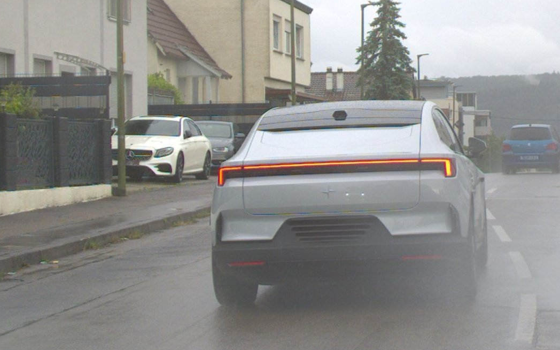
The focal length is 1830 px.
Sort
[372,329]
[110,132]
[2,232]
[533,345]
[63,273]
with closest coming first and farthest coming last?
1. [533,345]
2. [372,329]
3. [63,273]
4. [2,232]
5. [110,132]

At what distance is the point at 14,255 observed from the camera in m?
19.4

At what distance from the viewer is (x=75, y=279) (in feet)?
59.2

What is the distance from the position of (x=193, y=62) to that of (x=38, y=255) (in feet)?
147

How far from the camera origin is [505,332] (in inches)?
474

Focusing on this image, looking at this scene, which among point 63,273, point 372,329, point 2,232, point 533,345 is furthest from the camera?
point 2,232

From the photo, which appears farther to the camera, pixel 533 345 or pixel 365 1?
pixel 365 1

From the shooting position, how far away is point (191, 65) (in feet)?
209

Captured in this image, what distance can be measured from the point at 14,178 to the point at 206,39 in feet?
140

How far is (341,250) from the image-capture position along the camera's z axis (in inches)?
498

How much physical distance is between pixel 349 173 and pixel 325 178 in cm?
17

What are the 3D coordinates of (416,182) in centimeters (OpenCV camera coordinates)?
(94, 5, 1263)

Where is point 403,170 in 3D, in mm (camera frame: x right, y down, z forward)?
(855, -34, 12712)

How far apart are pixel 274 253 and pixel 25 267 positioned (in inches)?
271

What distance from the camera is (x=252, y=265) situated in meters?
12.8

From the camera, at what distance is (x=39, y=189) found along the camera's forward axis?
26.9 meters

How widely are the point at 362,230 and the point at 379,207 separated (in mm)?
203

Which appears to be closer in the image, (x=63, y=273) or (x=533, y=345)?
(x=533, y=345)

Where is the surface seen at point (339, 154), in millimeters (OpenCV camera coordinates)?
(413, -142, 12787)

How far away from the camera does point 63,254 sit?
2045cm

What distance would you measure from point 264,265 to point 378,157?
1.09 meters

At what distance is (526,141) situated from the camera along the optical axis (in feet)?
177
